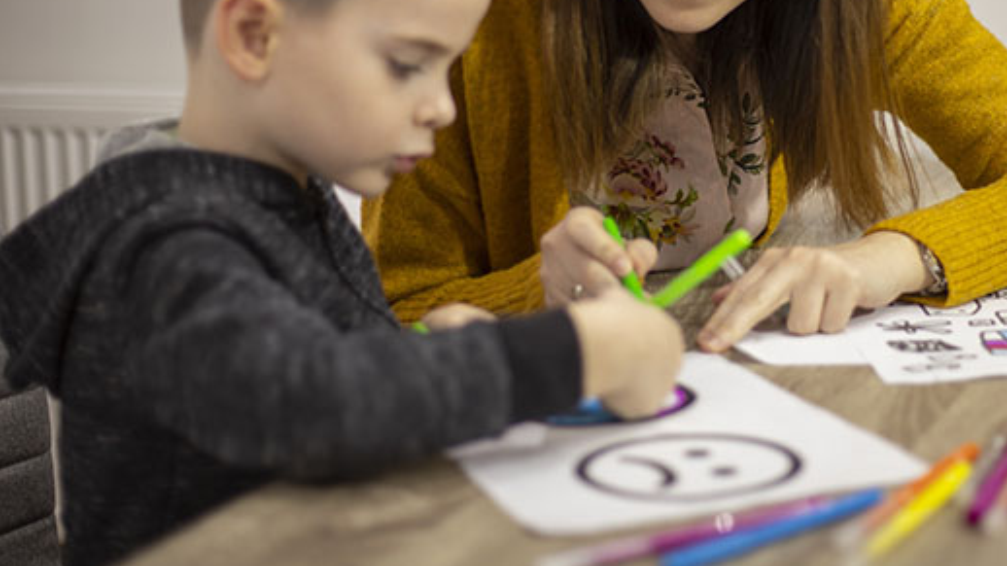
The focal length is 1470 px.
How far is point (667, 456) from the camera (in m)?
0.726
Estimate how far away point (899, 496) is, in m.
0.664
